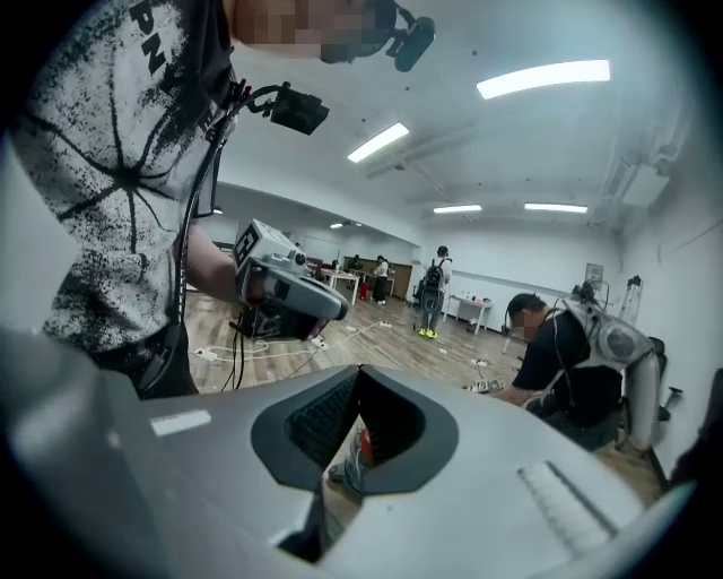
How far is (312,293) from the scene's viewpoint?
0.546ft

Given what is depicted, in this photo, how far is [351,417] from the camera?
0.096 metres

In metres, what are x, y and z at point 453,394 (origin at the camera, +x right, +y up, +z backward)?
(0.042, -0.051, -0.066)

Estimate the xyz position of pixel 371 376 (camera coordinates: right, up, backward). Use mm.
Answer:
(5, -55, -95)

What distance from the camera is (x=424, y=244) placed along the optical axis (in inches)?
179.71

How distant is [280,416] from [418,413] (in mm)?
55

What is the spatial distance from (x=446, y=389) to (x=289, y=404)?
74 millimetres

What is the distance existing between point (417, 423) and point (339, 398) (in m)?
0.046

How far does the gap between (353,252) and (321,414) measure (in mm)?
4293

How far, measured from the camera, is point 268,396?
6.2cm

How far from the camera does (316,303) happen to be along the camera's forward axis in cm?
16.7

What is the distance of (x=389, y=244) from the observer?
14.398ft

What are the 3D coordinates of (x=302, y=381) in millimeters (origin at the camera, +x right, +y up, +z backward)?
(-32, -52, -81)

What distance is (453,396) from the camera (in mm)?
65

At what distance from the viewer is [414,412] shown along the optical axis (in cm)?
6.2

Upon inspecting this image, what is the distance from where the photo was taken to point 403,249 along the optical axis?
4.407m
